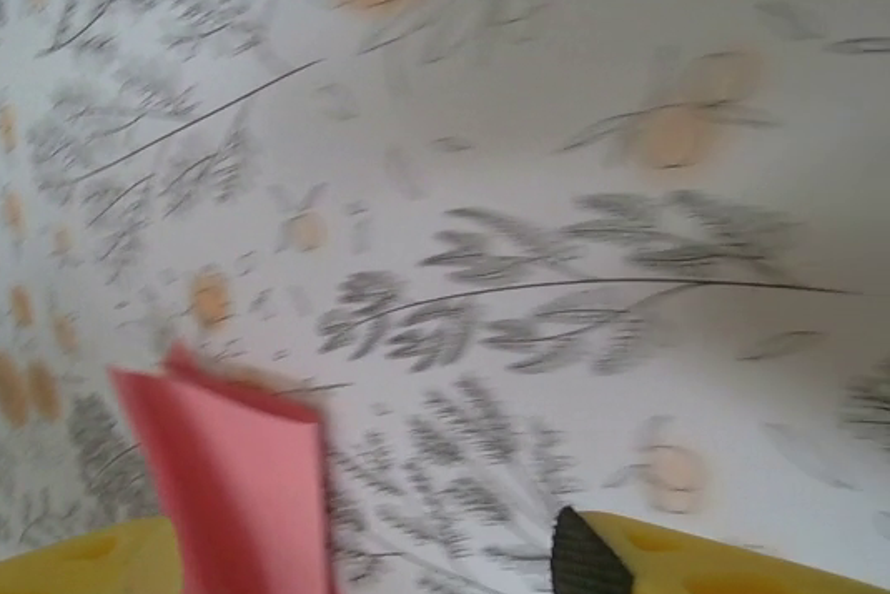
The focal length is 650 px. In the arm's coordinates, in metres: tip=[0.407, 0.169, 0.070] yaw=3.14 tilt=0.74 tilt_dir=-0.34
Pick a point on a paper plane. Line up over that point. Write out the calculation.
Paper plane: pixel (242, 529)
Going straight down, the gripper lands at: (543, 420)
Gap right in the picture ≈ -0.095 m
Gap up in the picture ≈ -0.059 m
Picture right, in the arm's axes = (cos(yaw), sin(yaw)) = (cos(3.14), sin(3.14)) = (-1.000, 0.002)
Picture up, in the arm's axes = (-sin(yaw), cos(yaw)) = (-0.002, -1.000)
Move = gap right × picture right + gap up × picture up = -0.095 × (-1.000, 0.002) + (-0.059) × (-0.002, -1.000) = (0.095, 0.059) m
Target = tip + move = (0.407, 0.169) + (0.095, 0.059) = (0.502, 0.228) m
Distance to move = √(0.095² + 0.059²) = 0.112 m
Lined up before the move (within 0.02 m)? 0.112 ≥ 0.02, so no
